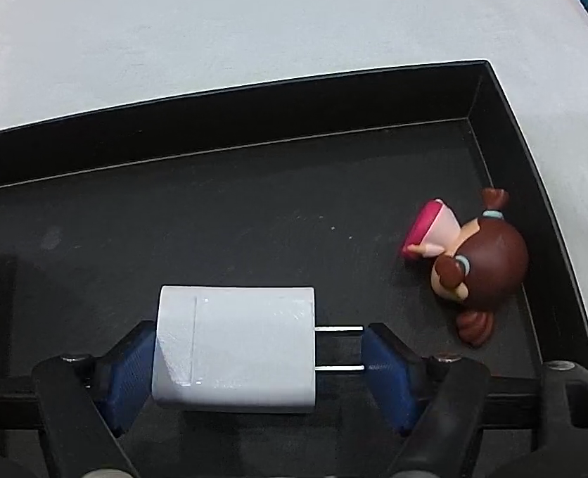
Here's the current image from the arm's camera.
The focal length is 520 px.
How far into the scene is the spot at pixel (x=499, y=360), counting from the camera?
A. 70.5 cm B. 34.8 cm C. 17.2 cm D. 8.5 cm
C.
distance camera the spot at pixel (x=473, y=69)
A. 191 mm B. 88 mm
A.
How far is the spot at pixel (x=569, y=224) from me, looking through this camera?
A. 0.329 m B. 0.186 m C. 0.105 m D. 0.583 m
B.
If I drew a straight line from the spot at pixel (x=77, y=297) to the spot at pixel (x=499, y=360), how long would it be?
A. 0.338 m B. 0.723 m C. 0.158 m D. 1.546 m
C.
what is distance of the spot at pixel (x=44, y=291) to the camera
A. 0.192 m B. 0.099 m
A.
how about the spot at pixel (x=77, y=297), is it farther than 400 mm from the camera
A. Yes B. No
B.
